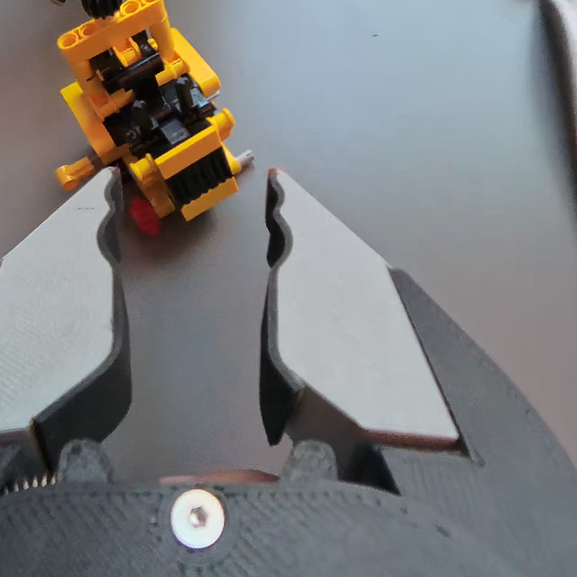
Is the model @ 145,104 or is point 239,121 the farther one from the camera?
Probably point 239,121.
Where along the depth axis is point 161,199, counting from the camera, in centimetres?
Roughly 16.3 cm from the viewpoint.
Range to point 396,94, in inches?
I'd say 7.5 in.
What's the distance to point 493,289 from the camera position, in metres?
Estimated at 0.173 m.
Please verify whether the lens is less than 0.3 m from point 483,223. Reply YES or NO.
YES
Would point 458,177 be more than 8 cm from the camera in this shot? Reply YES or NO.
YES
